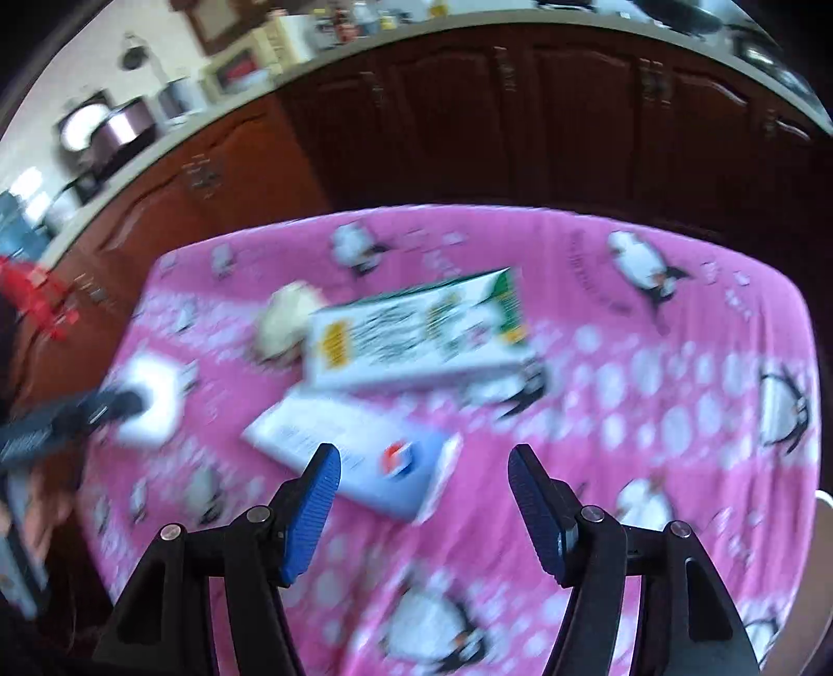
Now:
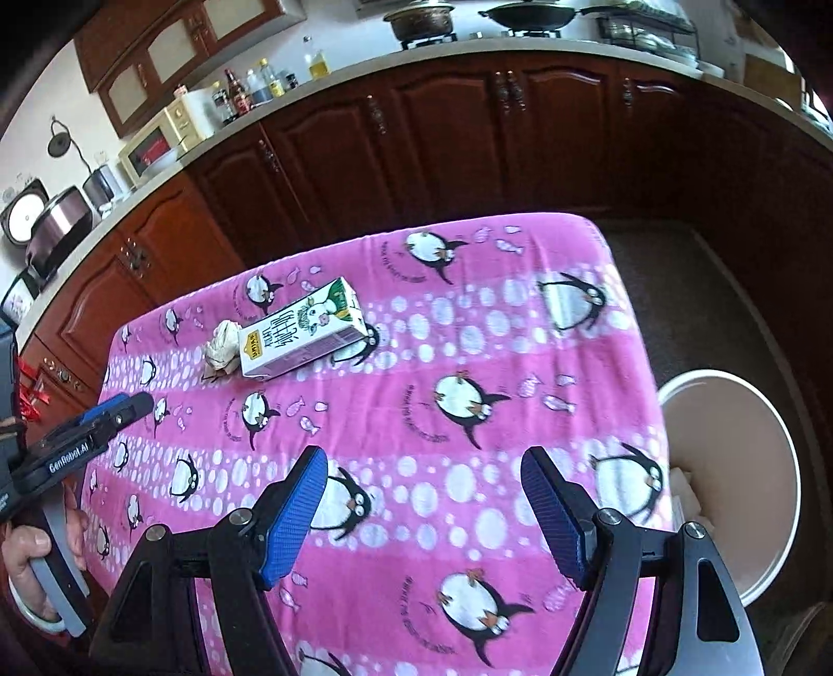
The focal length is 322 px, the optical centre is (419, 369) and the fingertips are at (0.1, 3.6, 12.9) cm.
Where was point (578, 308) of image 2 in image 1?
[785, 420]
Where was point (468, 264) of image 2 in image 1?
[690, 311]
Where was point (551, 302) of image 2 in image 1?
[765, 403]
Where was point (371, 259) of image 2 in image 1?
[553, 250]
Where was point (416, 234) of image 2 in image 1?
[623, 234]
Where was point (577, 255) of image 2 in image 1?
[796, 344]
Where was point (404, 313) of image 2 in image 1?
[592, 356]
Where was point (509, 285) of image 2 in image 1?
[732, 364]
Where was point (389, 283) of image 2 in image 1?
[577, 300]
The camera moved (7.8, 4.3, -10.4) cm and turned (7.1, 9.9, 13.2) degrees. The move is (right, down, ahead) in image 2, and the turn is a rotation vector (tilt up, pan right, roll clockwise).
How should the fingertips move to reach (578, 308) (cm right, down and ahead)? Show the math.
Same point in image 1: (785, 420)
Lens distortion: too large to triangulate
Depth ~ 22.9 cm
Right of the camera ~ 12.6 cm
Down from the camera ~ -4.8 cm
From the fingertips = (right, down, depth) - fingertips = (12.6, -4.8, 22.9) - (0.1, 3.6, 12.9) = (12.5, -8.4, 10.0) cm
Would the fingertips close on that exact spot? no
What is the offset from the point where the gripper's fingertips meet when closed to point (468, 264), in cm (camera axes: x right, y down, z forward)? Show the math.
Same point in image 1: (690, 311)
Lens distortion: too large to triangulate
Depth ~ 26.5 cm
Right of the camera ~ 4.2 cm
Down from the camera ~ -9.0 cm
From the fingertips = (right, down, depth) - fingertips = (4.2, -9.0, 26.5) - (0.1, 3.6, 12.9) = (4.1, -12.6, 13.6) cm
Would the fingertips close on that exact spot? no
